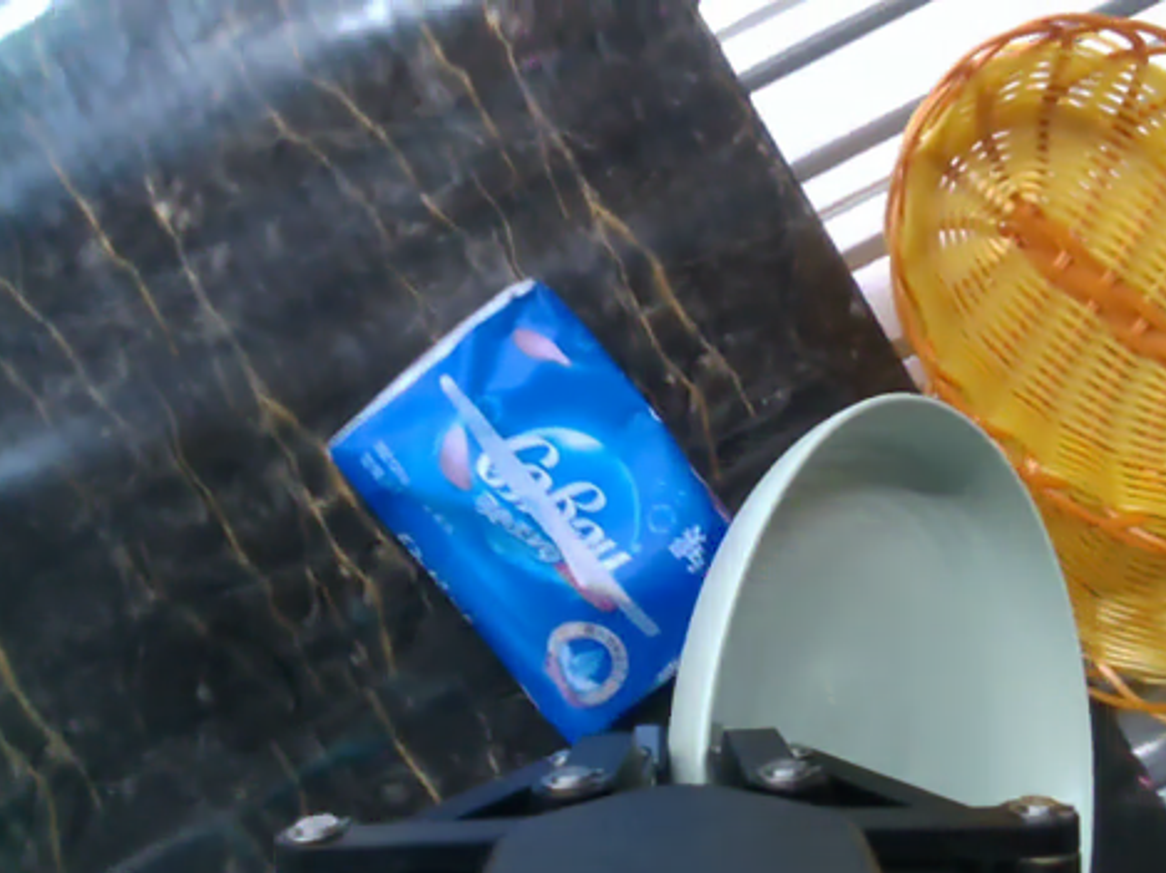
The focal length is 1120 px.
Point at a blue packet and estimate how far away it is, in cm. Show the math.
Location: (510, 458)
Edge pixels: (451, 596), (661, 420)
Span in pixels = sqrt((661 - 451)^2 + (596 - 420)^2) = 274 px
Real span: about 9.9 cm
Distance from the camera = focal length * real span / span in pixels = 1120 * 9.9 / 274 = 40.5 cm
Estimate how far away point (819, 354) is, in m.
0.443
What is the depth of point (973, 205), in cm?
38.9
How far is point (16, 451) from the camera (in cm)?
43.6
